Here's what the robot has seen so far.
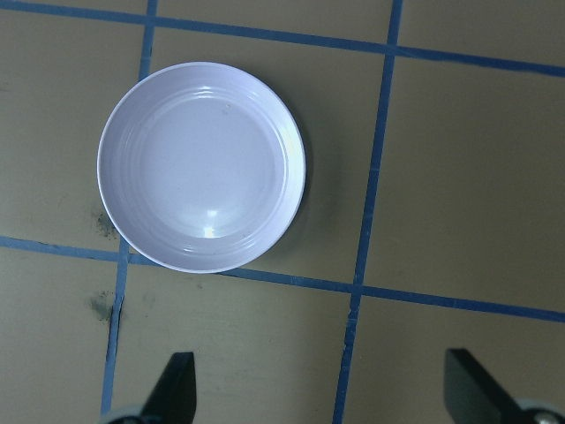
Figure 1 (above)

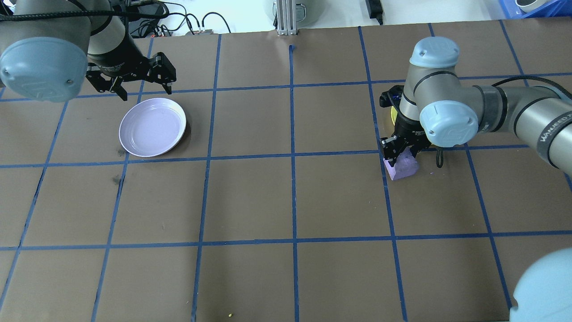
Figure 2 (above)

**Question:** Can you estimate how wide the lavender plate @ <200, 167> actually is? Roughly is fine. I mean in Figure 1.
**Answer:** Around 202 mm across.

